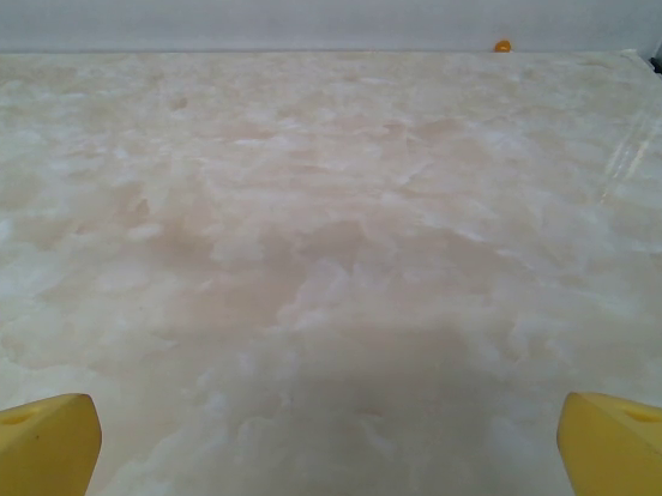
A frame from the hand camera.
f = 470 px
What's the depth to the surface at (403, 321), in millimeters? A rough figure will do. about 215 millimetres
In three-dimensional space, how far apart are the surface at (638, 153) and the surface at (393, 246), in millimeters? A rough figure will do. about 182 millimetres
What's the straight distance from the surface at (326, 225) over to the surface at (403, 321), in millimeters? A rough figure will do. about 71 millimetres
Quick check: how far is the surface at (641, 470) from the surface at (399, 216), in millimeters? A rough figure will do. about 196 millimetres
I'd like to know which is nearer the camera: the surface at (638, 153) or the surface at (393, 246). the surface at (393, 246)
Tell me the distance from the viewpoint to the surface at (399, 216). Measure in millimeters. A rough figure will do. about 262 millimetres
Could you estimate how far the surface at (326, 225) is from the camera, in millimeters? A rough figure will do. about 257 millimetres
